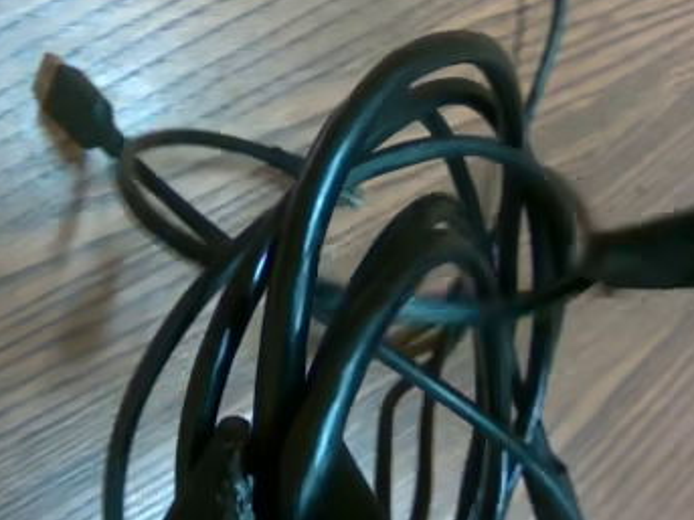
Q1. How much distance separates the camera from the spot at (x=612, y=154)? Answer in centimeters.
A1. 29.0 cm.

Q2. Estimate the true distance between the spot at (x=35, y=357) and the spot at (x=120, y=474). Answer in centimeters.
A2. 4.5 cm.

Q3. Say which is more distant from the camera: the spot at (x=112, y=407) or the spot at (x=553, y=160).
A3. The spot at (x=553, y=160).

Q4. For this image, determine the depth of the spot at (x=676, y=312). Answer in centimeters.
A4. 31.3 cm.

